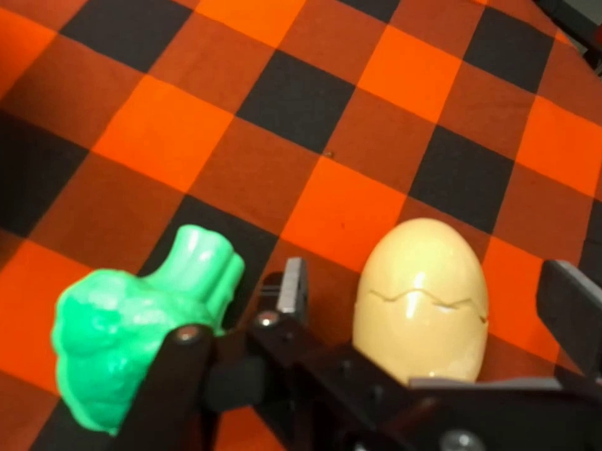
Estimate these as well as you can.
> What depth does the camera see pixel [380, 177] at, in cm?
20.2
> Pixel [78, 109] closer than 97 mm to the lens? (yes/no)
no
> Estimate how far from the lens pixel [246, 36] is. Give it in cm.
21.8
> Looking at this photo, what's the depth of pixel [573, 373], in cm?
18.2
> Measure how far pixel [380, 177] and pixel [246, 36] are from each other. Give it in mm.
92
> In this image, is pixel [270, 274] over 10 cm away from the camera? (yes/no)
yes
